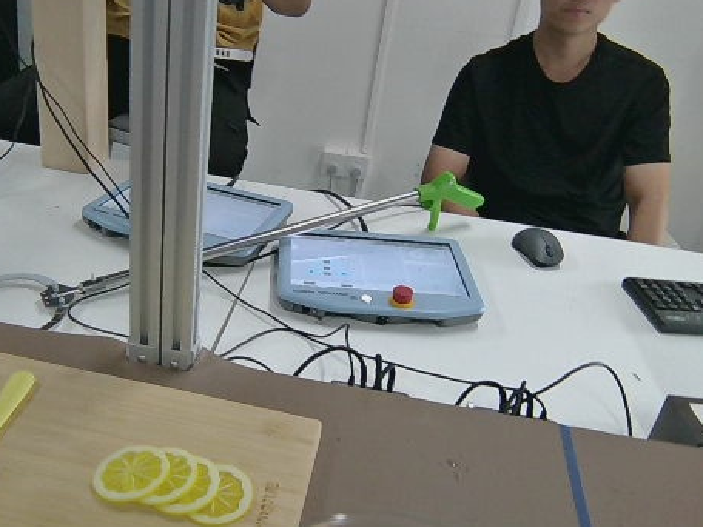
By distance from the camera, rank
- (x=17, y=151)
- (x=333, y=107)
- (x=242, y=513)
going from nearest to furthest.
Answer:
(x=242, y=513) < (x=17, y=151) < (x=333, y=107)

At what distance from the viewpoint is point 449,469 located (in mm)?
643

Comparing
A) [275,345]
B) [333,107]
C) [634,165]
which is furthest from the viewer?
[333,107]

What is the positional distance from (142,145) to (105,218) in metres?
0.571

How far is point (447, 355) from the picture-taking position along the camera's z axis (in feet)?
3.165

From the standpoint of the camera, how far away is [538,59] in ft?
5.090

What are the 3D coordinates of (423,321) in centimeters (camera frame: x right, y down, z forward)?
(10.1, 8.2, 102.3)

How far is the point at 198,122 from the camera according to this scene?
1.878 feet

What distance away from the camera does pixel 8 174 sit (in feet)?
4.116

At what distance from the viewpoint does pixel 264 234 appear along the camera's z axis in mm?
1071

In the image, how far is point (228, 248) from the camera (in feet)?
3.441

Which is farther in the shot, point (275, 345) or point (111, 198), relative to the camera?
point (111, 198)

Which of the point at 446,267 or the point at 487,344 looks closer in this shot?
the point at 487,344

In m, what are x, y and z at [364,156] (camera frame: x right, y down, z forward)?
(0.047, -0.390, 2.592)

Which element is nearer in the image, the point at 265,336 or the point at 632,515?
the point at 632,515

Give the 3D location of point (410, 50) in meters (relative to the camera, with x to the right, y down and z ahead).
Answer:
(0.200, -0.724, 2.419)

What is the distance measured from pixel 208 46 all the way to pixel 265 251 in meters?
0.606

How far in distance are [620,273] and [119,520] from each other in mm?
969

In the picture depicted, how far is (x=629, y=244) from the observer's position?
135.2 centimetres

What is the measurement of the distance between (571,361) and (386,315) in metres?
0.260

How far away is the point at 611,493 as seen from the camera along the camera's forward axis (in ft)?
2.126

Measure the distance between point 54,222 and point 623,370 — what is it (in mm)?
885

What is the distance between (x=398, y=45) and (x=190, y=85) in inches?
77.73
